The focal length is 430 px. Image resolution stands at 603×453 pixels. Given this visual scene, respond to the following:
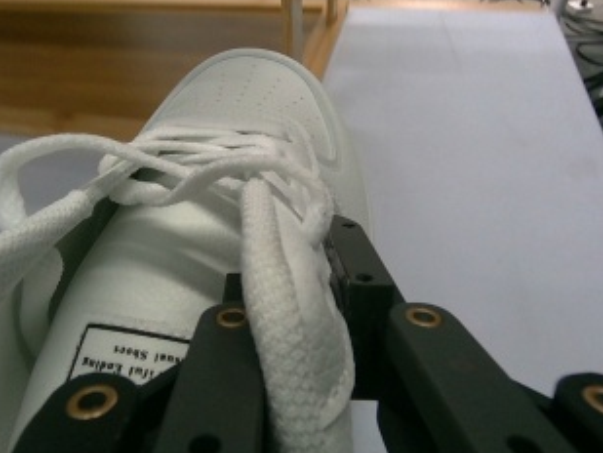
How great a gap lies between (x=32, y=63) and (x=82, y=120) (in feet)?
0.399

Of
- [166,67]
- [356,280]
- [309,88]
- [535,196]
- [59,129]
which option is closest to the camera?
[356,280]

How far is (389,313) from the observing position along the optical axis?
0.079 m

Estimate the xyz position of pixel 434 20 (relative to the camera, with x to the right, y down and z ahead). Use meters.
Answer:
(0.112, -0.175, 0.367)

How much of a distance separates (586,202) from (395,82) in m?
0.143

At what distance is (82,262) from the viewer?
0.129 metres

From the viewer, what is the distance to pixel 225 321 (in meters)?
0.075

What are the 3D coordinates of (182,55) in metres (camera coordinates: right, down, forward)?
(-0.097, -0.139, 0.336)

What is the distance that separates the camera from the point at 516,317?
0.186 m

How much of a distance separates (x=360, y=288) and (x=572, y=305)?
15.2cm

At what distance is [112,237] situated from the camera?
0.135 m

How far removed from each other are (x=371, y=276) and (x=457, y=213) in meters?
0.156

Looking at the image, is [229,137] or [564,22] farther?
[564,22]

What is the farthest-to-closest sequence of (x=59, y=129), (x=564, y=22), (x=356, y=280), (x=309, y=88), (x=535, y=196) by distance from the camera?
(x=564, y=22) > (x=59, y=129) > (x=535, y=196) > (x=309, y=88) > (x=356, y=280)

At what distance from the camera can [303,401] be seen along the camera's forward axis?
0.204 feet

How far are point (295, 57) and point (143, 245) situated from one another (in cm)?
15.9

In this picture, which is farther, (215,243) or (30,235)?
(215,243)

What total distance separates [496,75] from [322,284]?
0.286 meters

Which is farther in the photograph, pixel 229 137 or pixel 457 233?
pixel 457 233

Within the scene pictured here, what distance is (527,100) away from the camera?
0.945ft

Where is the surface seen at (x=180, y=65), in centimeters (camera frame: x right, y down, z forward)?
(-9.5, -12.7, 32.6)

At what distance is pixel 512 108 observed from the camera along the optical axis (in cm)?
28.3

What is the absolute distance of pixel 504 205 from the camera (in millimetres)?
227
